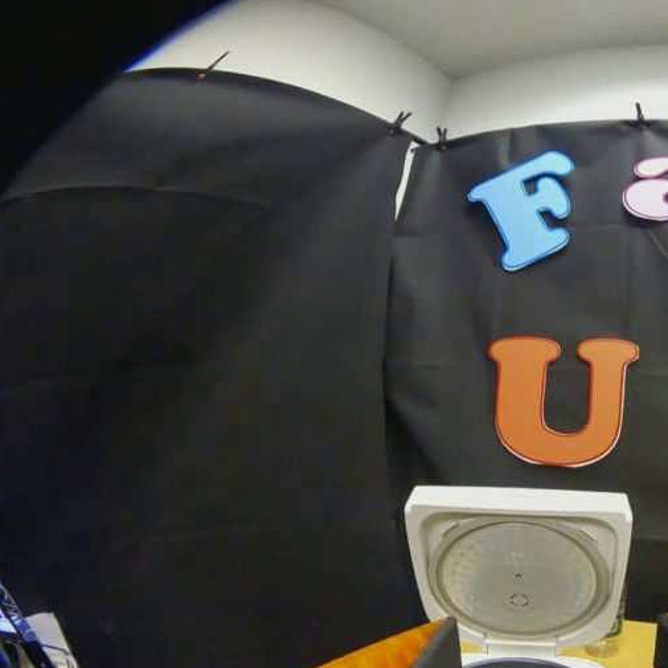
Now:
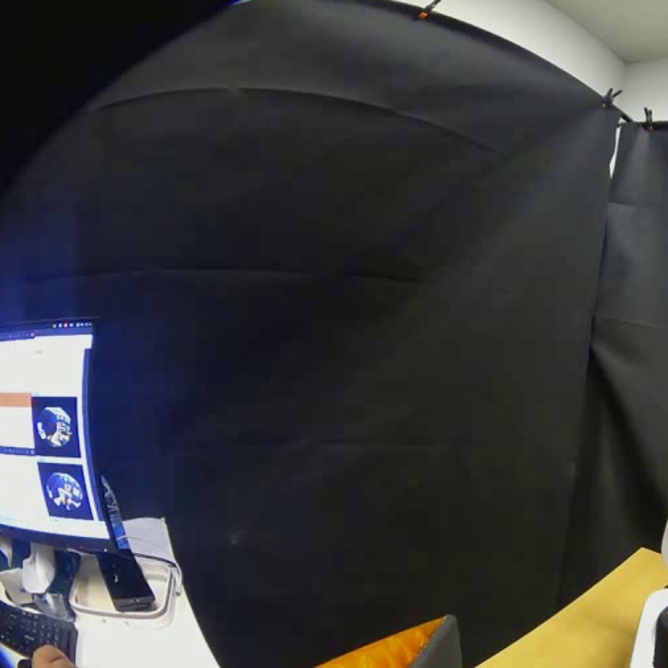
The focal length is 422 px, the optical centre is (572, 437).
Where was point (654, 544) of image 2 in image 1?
hidden
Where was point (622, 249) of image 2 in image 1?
[409, 285]
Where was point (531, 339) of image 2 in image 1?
[317, 399]
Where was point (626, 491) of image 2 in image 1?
hidden
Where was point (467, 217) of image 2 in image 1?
[236, 285]
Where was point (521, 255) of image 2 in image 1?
[296, 314]
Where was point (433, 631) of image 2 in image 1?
on the gripper
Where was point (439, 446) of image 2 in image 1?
[247, 524]
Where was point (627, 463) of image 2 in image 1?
hidden
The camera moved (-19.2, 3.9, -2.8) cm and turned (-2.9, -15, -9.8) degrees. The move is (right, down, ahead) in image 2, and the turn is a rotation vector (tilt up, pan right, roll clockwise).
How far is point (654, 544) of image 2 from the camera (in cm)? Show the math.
In image 1: hidden, so can't triangulate
Depth ≈ 97.3 cm
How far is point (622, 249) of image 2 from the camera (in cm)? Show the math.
In image 1: (409, 285)
Lens distortion: too large to triangulate
Depth ≈ 95.4 cm
